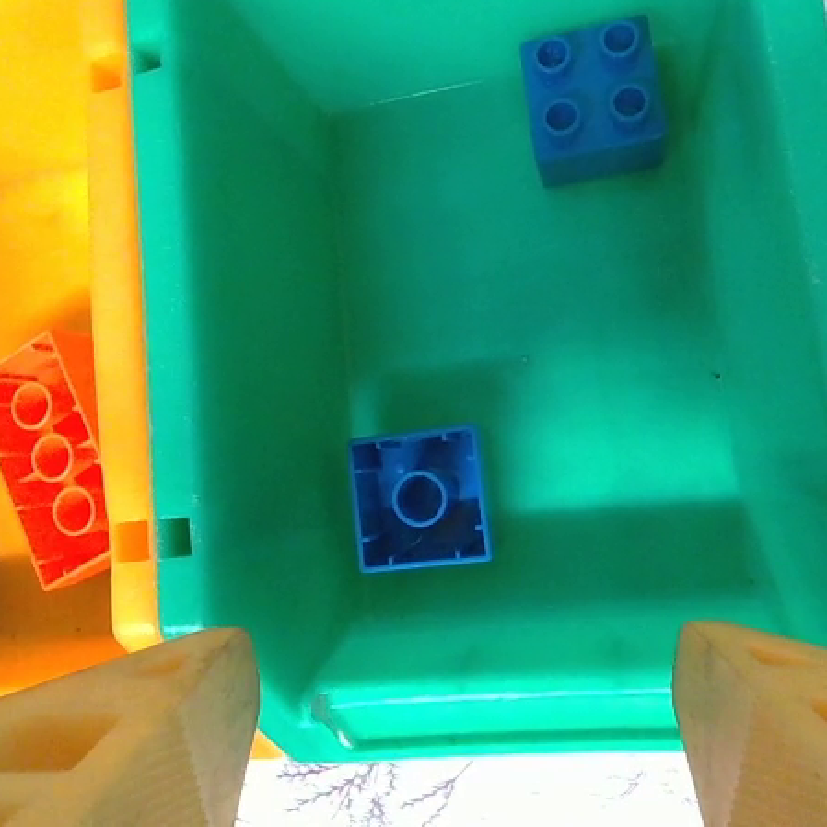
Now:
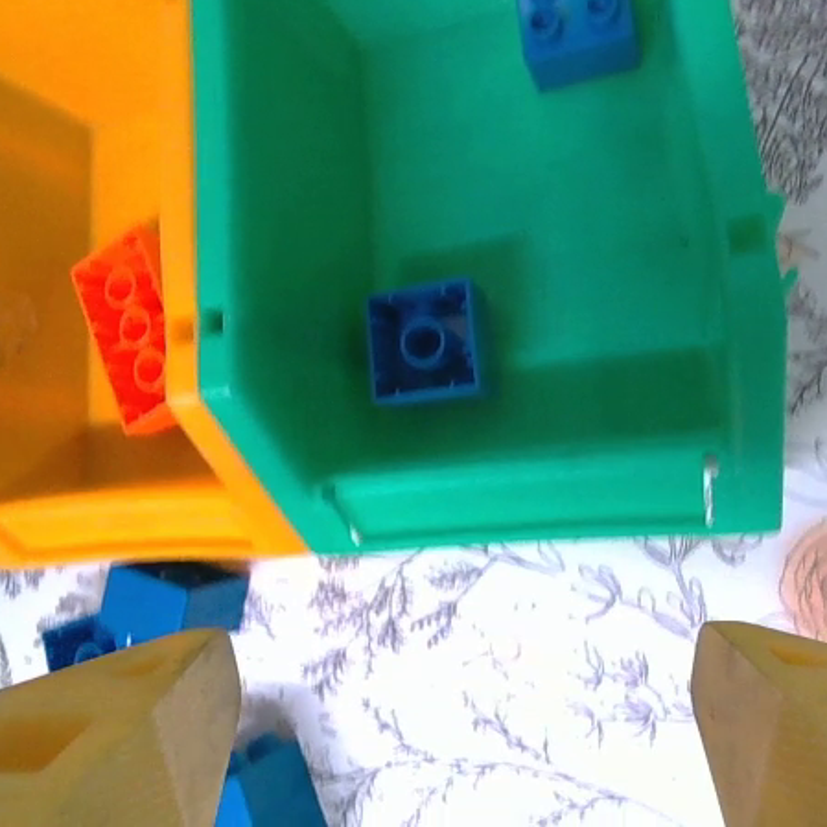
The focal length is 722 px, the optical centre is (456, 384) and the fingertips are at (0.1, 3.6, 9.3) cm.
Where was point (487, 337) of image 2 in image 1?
[491, 482]
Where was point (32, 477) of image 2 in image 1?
out of view
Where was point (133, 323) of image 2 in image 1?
[50, 451]
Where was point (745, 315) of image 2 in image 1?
out of view
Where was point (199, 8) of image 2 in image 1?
[144, 105]
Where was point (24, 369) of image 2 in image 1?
out of view
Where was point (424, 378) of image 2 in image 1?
[420, 536]
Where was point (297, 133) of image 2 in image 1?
[265, 251]
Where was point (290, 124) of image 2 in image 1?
[256, 241]
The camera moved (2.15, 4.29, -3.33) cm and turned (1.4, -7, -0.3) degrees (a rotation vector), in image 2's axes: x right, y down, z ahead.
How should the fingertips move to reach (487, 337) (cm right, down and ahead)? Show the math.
Match in image 1: (491, 482)
Lens distortion: small
Corrected for the turn = (491, 482) rotated by (-1.4, 7, 0.3) degrees = (580, 502)
Shift in y = 502 - 337 = 165 px
Pixels from centre = 502 - 384 = 118 px
Depth = (focal length * move down - pixels from centre * move ahead) / shift = (722 * 4.29 - 118 * (-3.33)) / 165 = (3097.38 - (-392.94)) / 165 = 3490.32 / 165 = 21.2 cm
Right of the camera = (x - centre x) * depth / focal length = (487 - 456) * 21.2 / 722 = 0.9 cm
Down from the camera = (y - centre y) * depth / focal length = (337 - 384) * 21.2 / 722 = -1.4 cm
Offset = (right, down, depth) - fingertips = (0.9, -1.4, 21.2) - (0.1, 3.6, 9.3) = (0.8, -5.0, 11.9) cm
Between the fingers? no
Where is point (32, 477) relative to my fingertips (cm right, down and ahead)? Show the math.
Match in image 1: out of view, so can't triangulate
Depth by eye ~ 24.2 cm
Right of the camera ~ -14.4 cm
Down from the camera ~ 3.2 cm
Offset = (right, down, depth) - fingertips = (-14.4, 3.2, 24.2) - (0.1, 3.6, 9.3) = (-14.5, -0.4, 14.9) cm
Between the fingers? no
